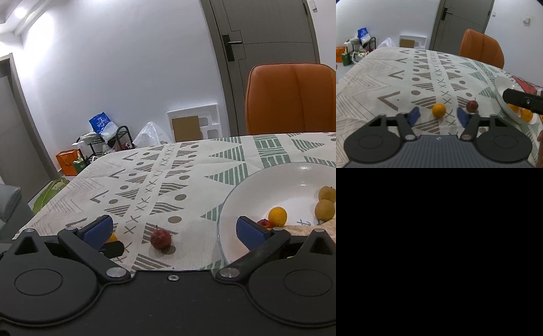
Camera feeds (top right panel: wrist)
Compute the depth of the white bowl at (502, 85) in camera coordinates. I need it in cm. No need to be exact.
28 cm
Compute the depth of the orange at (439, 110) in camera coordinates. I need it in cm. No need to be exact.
16 cm
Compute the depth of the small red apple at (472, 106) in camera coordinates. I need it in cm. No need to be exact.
18 cm
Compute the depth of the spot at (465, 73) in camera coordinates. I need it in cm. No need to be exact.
30 cm
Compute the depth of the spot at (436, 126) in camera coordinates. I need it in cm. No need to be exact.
15 cm
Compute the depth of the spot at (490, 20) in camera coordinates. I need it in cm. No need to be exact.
120 cm
